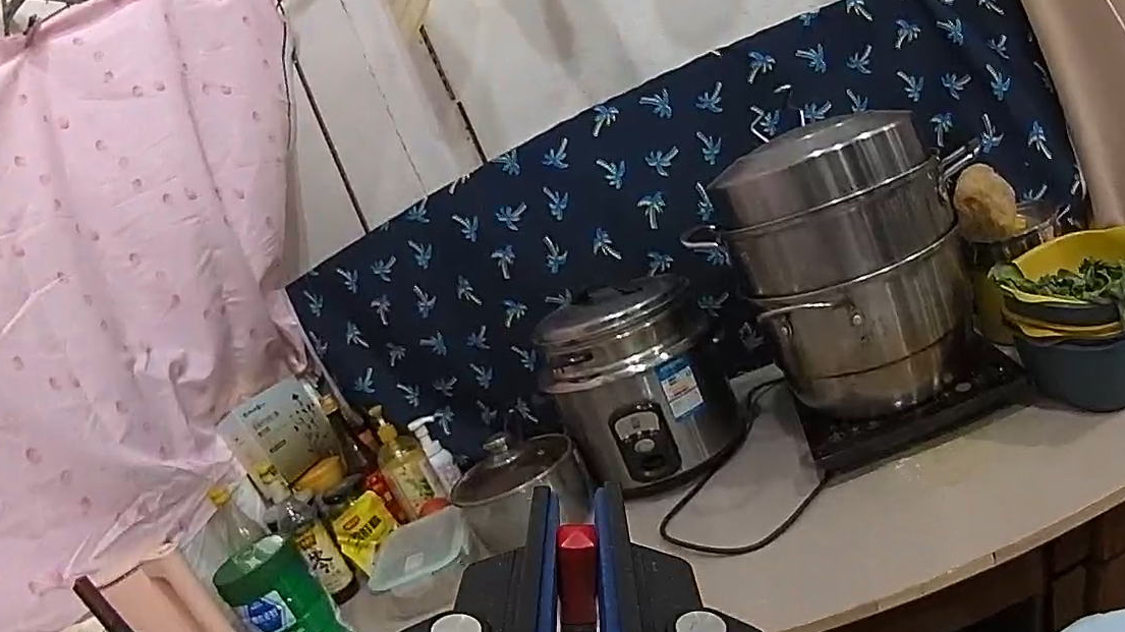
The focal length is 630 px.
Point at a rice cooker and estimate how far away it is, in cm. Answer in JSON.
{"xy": [634, 381], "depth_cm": 79.2}
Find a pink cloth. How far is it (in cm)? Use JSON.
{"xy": [63, 340], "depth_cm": 66.1}
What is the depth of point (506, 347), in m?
1.144
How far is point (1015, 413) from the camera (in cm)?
60.5
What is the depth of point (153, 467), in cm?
75.6
